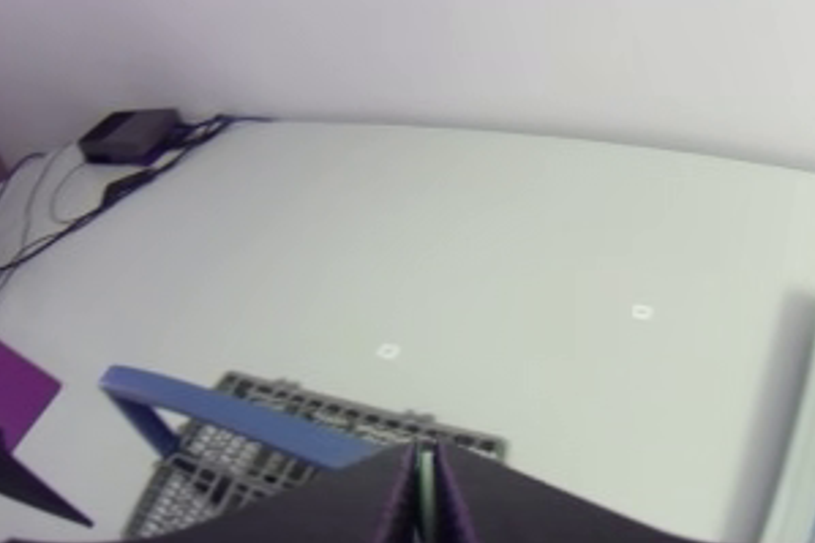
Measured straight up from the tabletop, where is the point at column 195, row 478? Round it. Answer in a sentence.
Relative to the tabletop, the height of the point at column 195, row 478 is 0.12m.
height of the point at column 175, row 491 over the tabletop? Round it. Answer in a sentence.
The point at column 175, row 491 is 0.12m above the tabletop.
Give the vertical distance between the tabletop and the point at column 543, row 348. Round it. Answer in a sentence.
Measured up from the tabletop, the point at column 543, row 348 is at 0.00m.
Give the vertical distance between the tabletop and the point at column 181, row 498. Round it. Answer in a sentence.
Measured up from the tabletop, the point at column 181, row 498 is at 0.12m.
